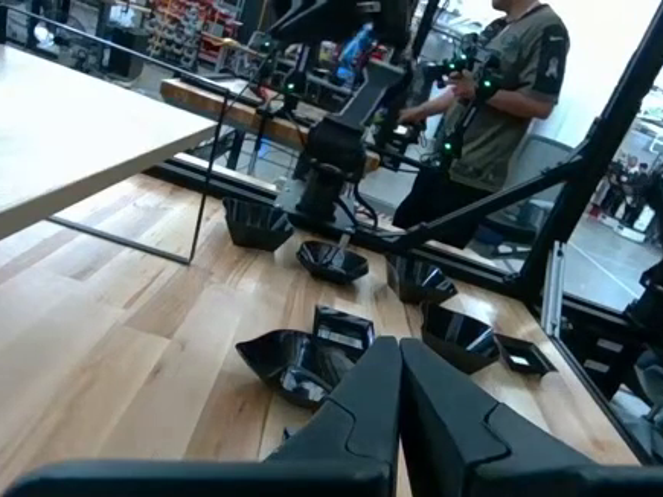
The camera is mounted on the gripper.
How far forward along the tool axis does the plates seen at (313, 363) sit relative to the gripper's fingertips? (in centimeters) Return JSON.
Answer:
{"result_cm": 24.9}
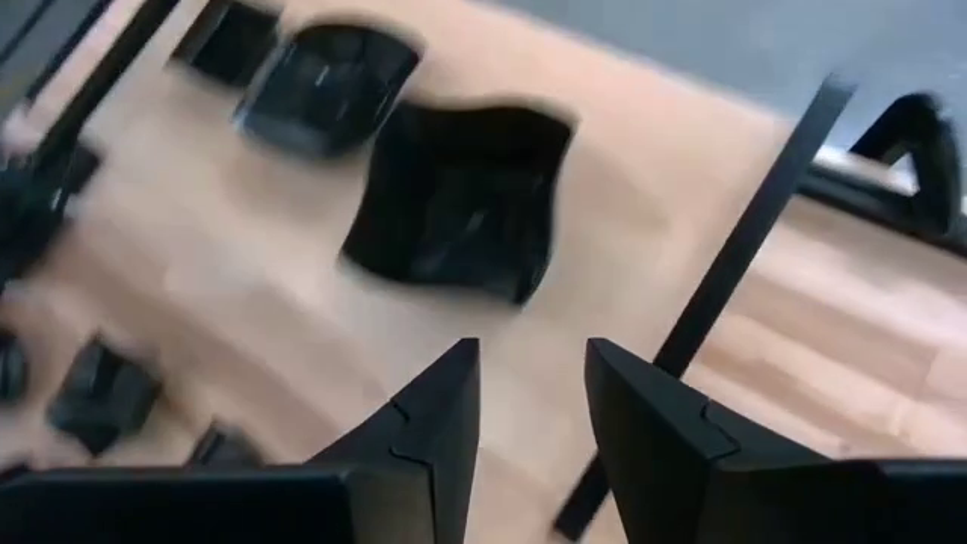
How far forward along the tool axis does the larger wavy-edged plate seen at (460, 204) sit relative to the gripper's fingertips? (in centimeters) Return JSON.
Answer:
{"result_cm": 12.4}
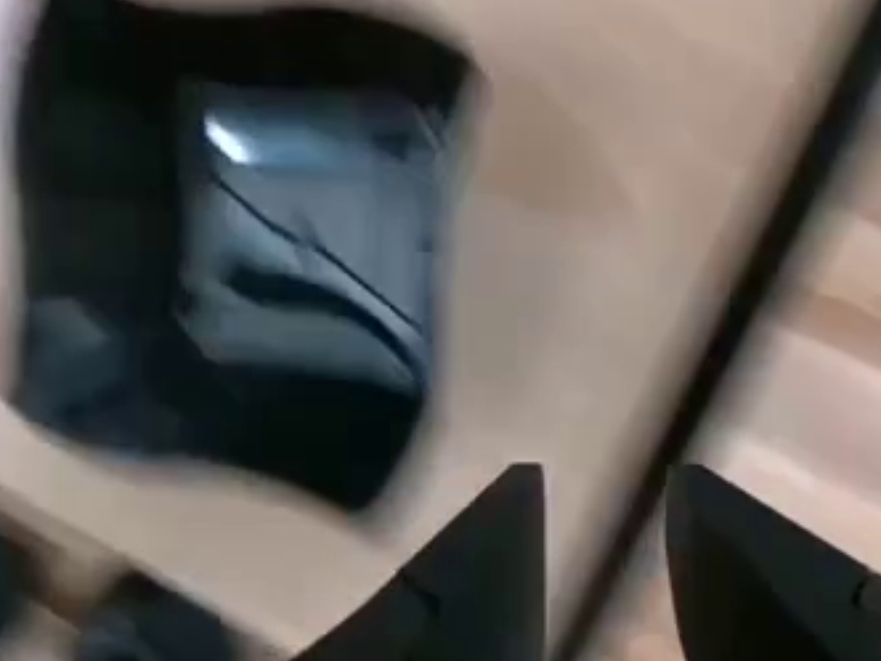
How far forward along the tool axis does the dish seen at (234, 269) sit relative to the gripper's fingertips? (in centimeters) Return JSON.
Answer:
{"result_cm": 5.8}
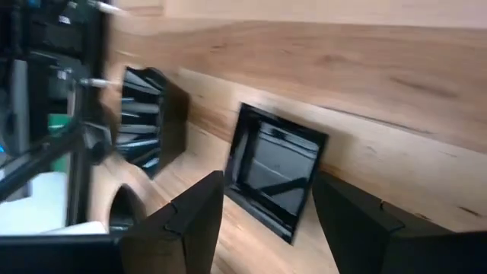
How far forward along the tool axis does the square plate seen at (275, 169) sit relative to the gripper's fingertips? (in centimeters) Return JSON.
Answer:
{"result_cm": 3.5}
